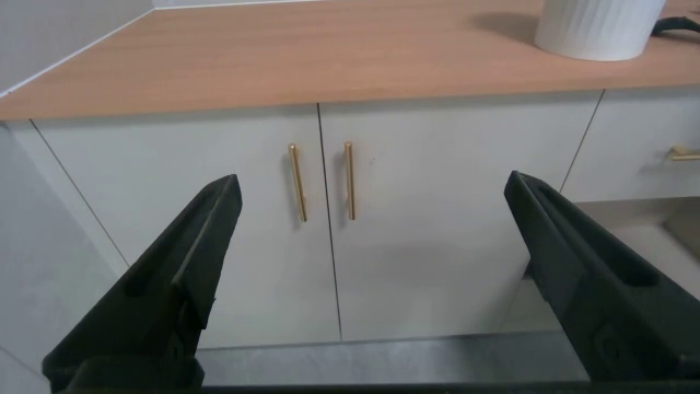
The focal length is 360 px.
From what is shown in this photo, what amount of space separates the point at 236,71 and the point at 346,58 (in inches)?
6.04

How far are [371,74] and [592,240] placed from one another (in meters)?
0.410

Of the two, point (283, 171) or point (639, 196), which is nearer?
point (283, 171)

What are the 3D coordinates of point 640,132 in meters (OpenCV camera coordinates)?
(0.409, -0.092, 0.505)

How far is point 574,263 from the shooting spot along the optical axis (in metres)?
0.087

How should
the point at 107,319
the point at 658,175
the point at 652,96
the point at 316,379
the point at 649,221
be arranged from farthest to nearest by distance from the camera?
the point at 316,379, the point at 649,221, the point at 658,175, the point at 652,96, the point at 107,319

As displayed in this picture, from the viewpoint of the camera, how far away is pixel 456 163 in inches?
20.44

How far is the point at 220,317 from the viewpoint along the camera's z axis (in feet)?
2.464

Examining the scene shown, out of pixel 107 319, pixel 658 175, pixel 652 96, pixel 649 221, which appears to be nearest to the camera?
pixel 107 319

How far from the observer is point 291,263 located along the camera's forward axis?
0.646 meters

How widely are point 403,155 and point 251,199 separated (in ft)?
0.759

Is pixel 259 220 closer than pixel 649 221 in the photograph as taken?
Yes

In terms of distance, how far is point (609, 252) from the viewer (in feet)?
0.284

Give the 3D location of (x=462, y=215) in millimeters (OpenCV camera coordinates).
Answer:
(186, 26, 589)

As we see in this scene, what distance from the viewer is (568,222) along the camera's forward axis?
0.097 m

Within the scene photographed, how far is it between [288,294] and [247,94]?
0.419 m

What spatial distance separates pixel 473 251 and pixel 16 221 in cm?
67.6

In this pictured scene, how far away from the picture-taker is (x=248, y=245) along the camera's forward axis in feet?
2.001

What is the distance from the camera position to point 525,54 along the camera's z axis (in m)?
0.512

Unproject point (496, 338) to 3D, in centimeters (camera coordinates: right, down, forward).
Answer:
(39.2, 36.8, 95.4)

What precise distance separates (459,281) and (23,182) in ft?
2.326

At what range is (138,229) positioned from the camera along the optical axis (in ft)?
1.874
